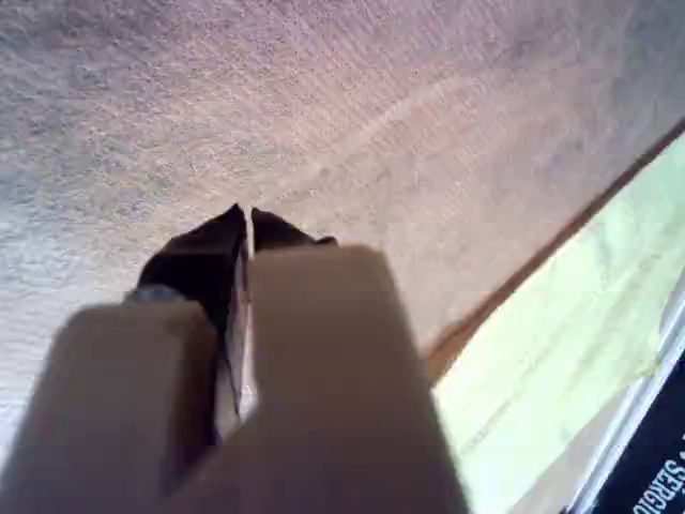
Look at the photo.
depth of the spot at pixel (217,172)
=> I'd estimate 9.5 centimetres.
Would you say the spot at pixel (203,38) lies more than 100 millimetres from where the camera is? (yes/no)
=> No.
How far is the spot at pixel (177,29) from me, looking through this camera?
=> About 7.7 centimetres.
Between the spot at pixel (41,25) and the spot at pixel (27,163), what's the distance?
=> It's about 1.8 centimetres.
